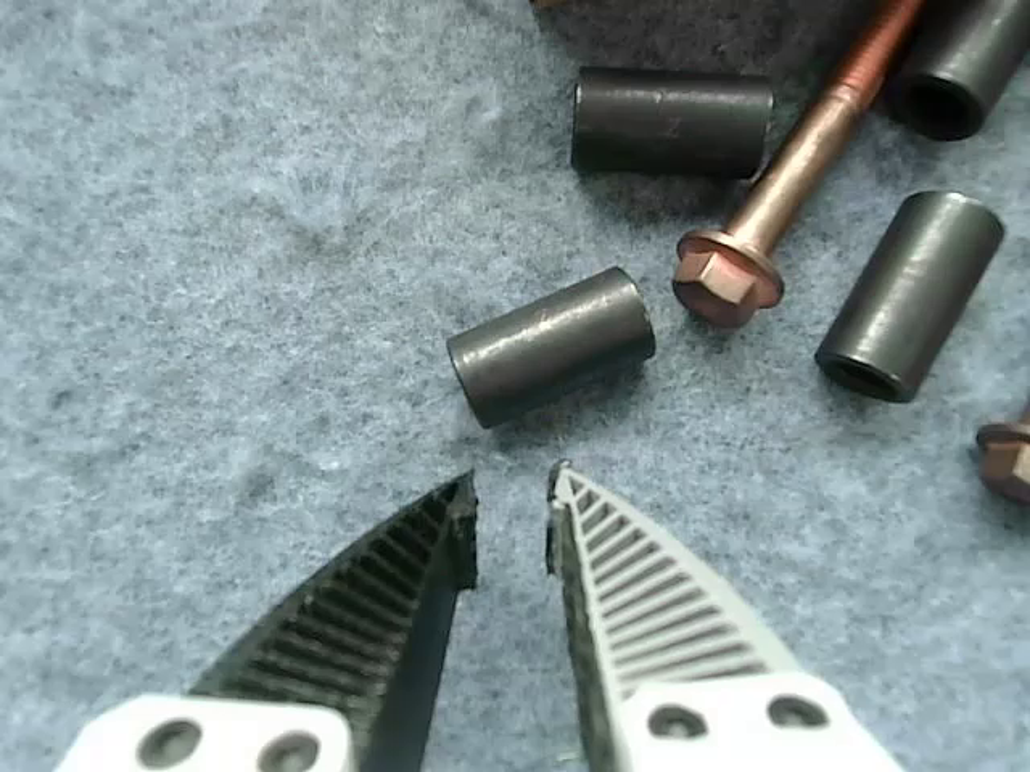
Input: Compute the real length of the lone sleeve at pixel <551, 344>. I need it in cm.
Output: I'd guess 3.4 centimetres.
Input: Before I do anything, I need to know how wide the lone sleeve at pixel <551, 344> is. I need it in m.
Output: 0.017 metres
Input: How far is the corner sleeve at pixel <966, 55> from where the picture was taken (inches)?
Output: Roughly 5.0 inches.
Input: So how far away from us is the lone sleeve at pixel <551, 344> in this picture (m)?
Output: It's about 0.125 metres away.
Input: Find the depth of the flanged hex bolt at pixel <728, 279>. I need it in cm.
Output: Its depth is about 12.4 centimetres.
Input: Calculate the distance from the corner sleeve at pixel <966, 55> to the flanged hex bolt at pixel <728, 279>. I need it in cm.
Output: Somewhere around 5.7 centimetres.
